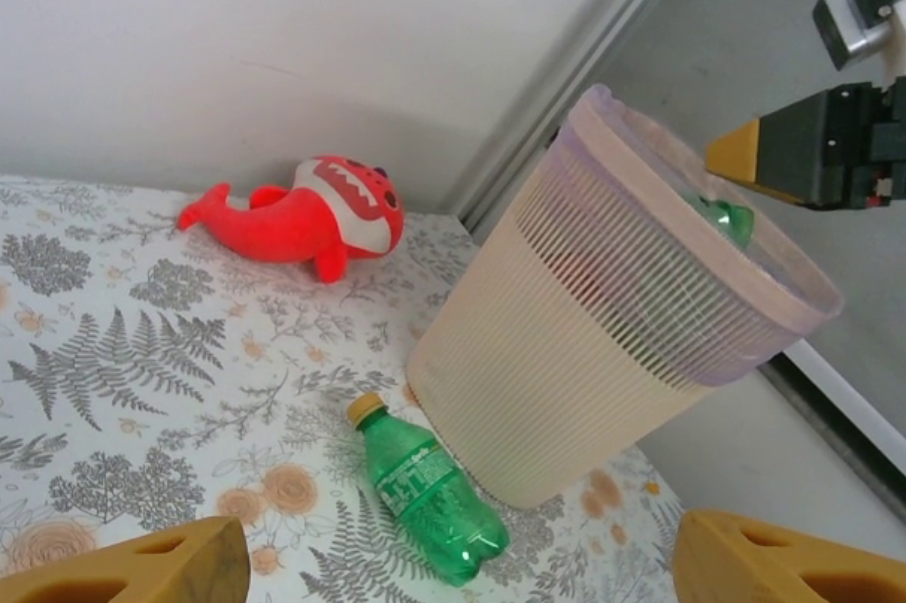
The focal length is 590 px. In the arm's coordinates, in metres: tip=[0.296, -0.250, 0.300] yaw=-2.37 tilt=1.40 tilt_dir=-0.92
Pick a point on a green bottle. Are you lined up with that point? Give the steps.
Green bottle: at (423, 487)
Spot straight below the gripper: below the picture
Gap right in the picture ≈ 0.122 m
Gap up in the picture ≈ 0.215 m
Picture right, in the arm's axes = (cos(yaw), sin(yaw)) = (cos(-2.37), sin(-2.37)) = (-0.717, -0.697)
Picture up, in the arm's axes = (-sin(yaw), cos(yaw)) = (0.697, -0.717)
Move = gap right × picture right + gap up × picture up = 0.122 × (-0.717, -0.697) + 0.215 × (0.697, -0.717) = (0.062, -0.239) m
Goal = tip + move = (0.296, -0.250) + (0.062, -0.239) = (0.358, -0.489) m
Distance to move = √(0.062² + (-0.239)²) = 0.247 m
Lined up (within 0.02 m)? 0.247 ≥ 0.02, so no
